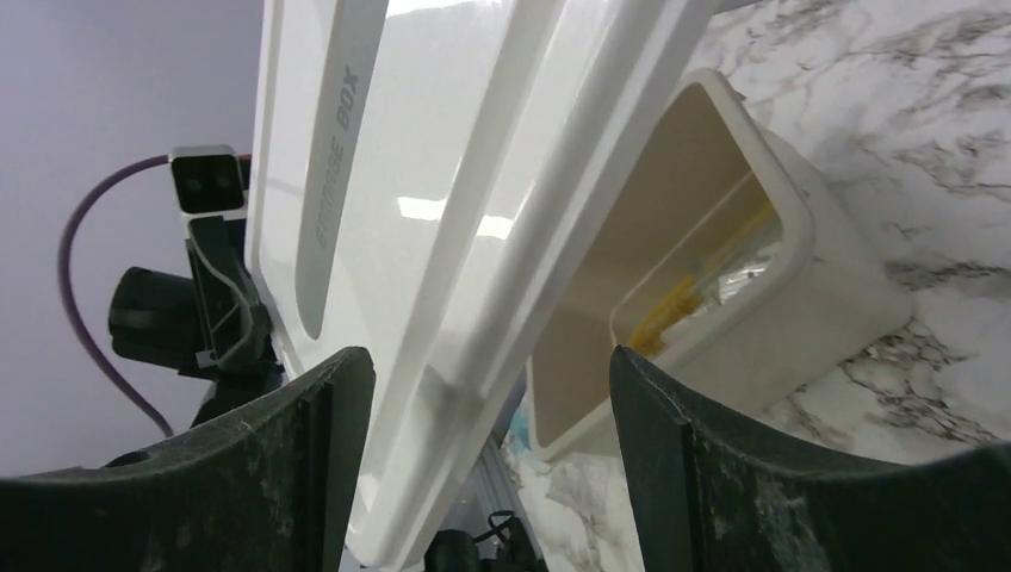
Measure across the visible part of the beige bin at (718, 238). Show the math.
Physical size ≈ 29.1 cm
Opposite edges: (530, 400), (820, 181)
Size in pixels = √((820 - 530)² + (400 - 181)²) = 363 px
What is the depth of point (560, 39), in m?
0.10
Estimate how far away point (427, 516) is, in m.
0.18
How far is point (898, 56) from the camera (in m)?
0.40
